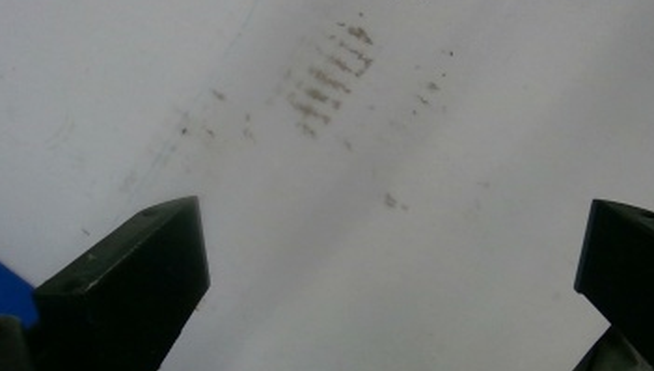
the surface at (295, 153) → the surface at (287, 260) length (cm) = 6.8
real distance the surface at (479, 323) to the surface at (651, 90) (cm) = 17.9
distance between the surface at (256, 142) and the surface at (647, 8) (cm) = 25.2
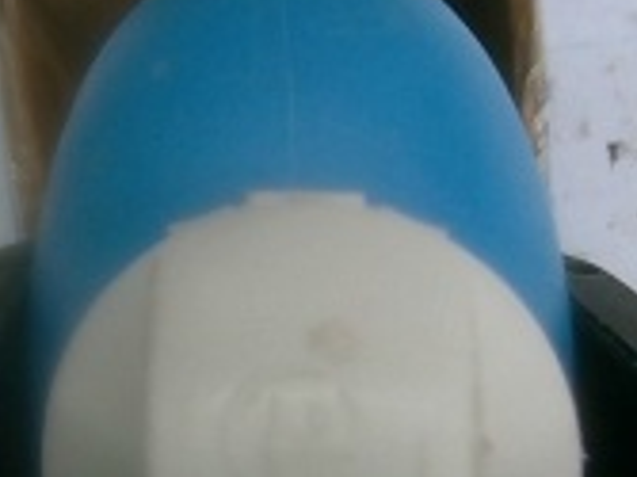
the surface at (558, 51) → the surface at (570, 173) length (cm) = 4.5
real distance the surface at (554, 177) to the surface at (574, 169) (cm) = 0.7
distance between the surface at (32, 70) and the surface at (51, 97) (cm) = 1.0
